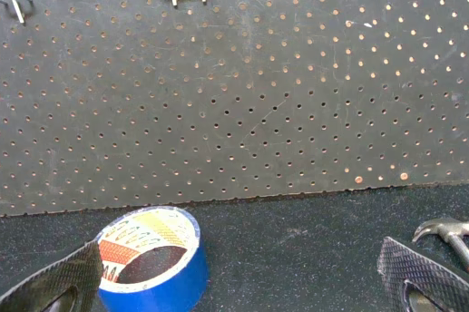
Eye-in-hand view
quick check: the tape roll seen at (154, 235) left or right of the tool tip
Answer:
Left, judging by the image.
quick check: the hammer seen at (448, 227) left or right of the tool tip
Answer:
Right, judging by the image.
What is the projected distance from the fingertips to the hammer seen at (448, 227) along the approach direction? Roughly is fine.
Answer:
Estimated 14 centimetres.
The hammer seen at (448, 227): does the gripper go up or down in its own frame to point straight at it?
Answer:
For pointing at the hammer seen at (448, 227), the required vertical shift in the end effector's frame is down.
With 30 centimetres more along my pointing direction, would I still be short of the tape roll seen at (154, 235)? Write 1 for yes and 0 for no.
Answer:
0
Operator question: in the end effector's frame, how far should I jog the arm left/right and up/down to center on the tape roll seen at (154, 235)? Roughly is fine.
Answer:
It's 9 centimetres to the left and 14 centimetres down.
